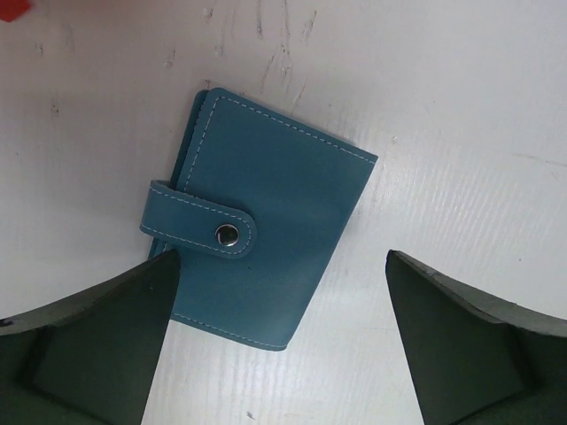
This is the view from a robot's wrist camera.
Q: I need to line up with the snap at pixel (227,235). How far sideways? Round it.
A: Left 1 inch.
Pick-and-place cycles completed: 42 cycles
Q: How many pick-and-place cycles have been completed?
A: 42 cycles
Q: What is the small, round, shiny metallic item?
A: A snap fastener
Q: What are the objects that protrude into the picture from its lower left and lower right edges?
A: Gripper fingers
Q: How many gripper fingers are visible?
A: Two
